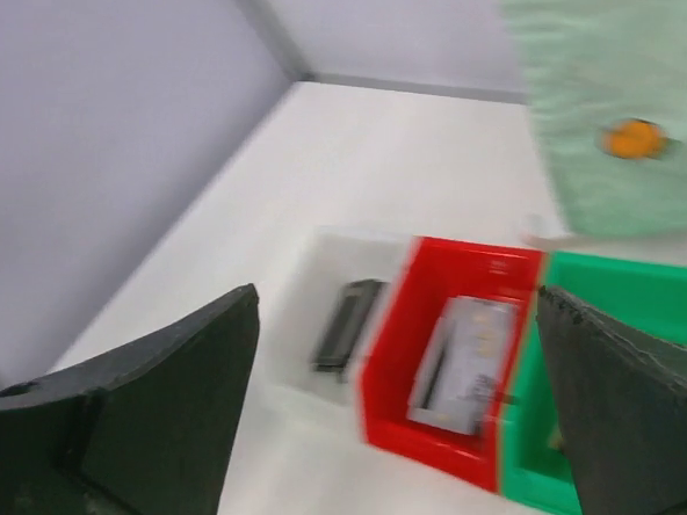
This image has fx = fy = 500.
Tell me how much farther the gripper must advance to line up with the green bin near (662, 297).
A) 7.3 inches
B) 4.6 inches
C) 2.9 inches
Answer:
B
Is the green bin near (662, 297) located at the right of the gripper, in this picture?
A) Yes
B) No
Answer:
A
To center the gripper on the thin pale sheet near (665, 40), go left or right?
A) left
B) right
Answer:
B
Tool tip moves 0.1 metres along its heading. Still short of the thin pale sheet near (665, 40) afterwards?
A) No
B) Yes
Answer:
B
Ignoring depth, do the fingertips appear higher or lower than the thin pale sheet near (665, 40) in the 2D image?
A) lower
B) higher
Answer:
A
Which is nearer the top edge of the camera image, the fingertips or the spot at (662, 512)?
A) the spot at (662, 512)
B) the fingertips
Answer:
B
